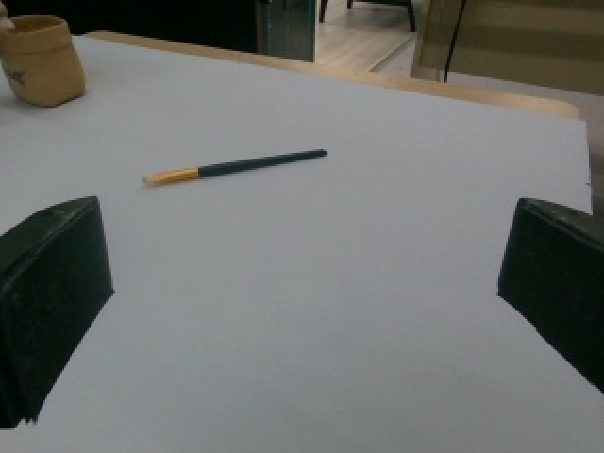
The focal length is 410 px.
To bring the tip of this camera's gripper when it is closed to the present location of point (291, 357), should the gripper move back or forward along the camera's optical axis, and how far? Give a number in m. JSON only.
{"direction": "forward", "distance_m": 0.087}

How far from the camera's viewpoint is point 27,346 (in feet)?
0.205

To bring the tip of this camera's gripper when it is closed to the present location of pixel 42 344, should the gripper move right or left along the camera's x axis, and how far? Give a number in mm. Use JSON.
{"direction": "left", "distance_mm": 47}

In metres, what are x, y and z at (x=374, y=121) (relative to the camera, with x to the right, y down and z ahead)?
(0.070, -0.102, 0.403)

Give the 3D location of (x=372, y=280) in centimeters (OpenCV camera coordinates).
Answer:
(4.1, 3.1, 24.0)

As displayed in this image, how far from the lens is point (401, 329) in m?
0.213

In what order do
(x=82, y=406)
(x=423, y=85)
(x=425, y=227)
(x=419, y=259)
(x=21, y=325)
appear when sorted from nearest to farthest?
(x=21, y=325) → (x=82, y=406) → (x=419, y=259) → (x=425, y=227) → (x=423, y=85)

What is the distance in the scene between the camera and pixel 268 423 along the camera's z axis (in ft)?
0.573

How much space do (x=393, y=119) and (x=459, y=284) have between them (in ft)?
0.717

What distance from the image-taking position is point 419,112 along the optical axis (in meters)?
0.420

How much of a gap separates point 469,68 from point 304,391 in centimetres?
158.0

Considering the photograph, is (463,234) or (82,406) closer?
(82,406)

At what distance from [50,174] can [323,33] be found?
325.2 centimetres

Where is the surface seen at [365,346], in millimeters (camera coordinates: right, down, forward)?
(31, 60, 206)

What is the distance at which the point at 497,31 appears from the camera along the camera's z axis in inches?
54.88

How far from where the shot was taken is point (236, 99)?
0.448 metres

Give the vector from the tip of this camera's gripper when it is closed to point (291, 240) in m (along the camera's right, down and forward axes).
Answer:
(-0.010, 0.003, 0.154)

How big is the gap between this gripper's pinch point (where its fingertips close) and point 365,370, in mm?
106

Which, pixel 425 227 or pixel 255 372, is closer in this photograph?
pixel 255 372

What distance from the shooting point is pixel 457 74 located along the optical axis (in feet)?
5.589

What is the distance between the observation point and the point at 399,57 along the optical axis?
272.6 cm

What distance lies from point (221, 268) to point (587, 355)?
20.0cm

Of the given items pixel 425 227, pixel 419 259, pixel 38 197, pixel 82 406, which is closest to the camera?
pixel 82 406

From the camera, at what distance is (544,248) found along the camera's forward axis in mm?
81

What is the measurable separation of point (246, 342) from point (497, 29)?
1539 millimetres

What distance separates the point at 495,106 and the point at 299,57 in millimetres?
1818

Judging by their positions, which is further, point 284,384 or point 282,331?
point 282,331
